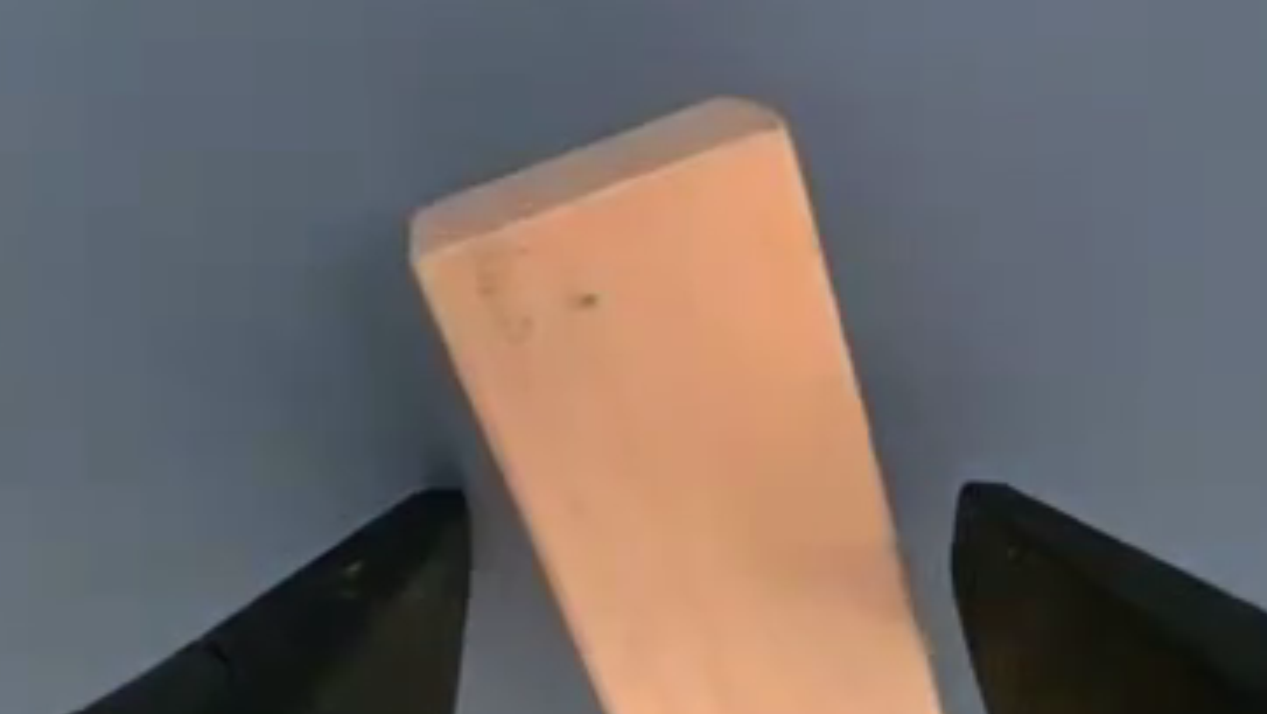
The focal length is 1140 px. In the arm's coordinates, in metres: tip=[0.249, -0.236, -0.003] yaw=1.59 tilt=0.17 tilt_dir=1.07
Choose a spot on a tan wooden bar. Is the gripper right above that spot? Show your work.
Tan wooden bar: at (673, 526)
Spot straight below the gripper: (702, 541)
Error right in the picture ≈ -0.008 m
Error up in the picture ≈ 0.016 m
Picture right, in the arm's axes = (cos(yaw), sin(yaw)) = (cos(1.59), sin(1.59)) = (-0.019, 1.000)
Picture up, in the arm's axes = (-sin(yaw), cos(yaw)) = (-1.000, -0.019)
Move = error right × picture right + error up × picture up = -0.008 × (-0.019, 1.000) + 0.016 × (-1.000, -0.019) = (-0.016, -0.008) m
New position = tip + move = (0.249, -0.236) + (-0.016, -0.008) = (0.233, -0.244) m
Length of the move = √((-0.016)² + (-0.008)²) = 0.018 m
Lined up (within 0.02 m)? 0.018 < 0.02, so yes
